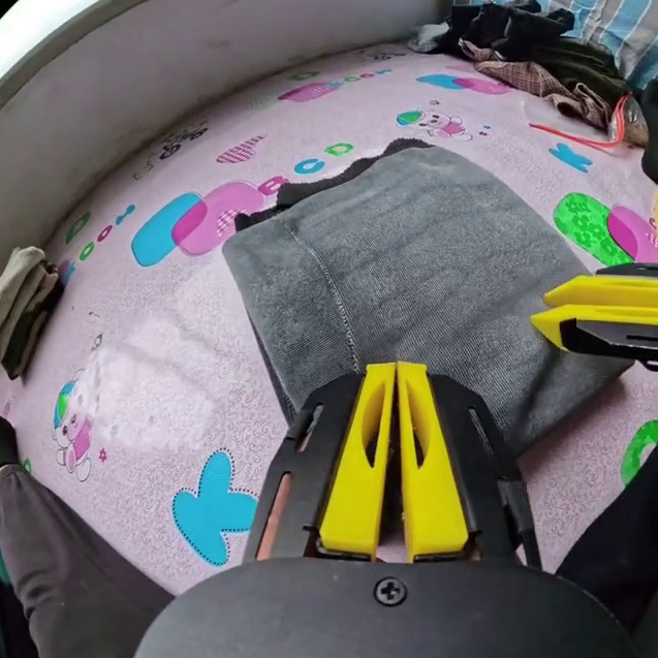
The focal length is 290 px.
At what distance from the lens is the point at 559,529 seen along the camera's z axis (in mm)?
136

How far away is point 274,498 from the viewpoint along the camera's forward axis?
68mm

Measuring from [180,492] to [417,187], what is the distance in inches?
13.73

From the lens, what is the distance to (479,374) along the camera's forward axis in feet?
0.525

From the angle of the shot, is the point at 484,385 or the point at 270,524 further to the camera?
the point at 484,385

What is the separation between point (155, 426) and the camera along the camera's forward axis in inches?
9.92

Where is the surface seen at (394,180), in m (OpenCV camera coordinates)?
(0.060, -0.152, 0.272)

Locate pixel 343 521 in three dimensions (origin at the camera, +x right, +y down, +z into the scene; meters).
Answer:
(0.002, 0.046, 0.060)

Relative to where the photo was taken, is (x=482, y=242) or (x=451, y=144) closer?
(x=482, y=242)

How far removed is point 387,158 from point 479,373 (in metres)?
0.268

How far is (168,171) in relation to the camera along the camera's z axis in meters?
0.495

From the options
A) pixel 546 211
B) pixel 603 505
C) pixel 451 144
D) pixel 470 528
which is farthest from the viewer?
pixel 451 144

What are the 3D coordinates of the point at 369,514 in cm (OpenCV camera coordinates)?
(0.8, 4.5, 6.1)

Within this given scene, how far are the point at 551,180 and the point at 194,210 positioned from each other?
0.510 m

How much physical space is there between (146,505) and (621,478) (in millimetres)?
434

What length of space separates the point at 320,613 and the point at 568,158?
597 millimetres

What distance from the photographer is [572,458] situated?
159mm

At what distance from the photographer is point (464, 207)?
220 millimetres

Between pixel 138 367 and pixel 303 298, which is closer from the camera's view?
pixel 303 298

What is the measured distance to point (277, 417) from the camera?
23.1cm

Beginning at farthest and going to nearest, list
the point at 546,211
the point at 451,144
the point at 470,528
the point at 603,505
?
1. the point at 451,144
2. the point at 546,211
3. the point at 603,505
4. the point at 470,528

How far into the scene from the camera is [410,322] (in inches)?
7.17
